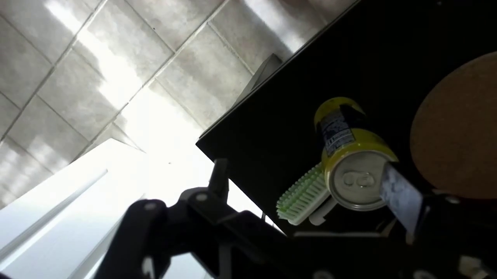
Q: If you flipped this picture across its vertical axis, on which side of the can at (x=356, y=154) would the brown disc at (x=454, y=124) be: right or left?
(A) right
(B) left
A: B
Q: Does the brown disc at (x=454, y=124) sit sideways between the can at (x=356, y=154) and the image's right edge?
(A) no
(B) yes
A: B
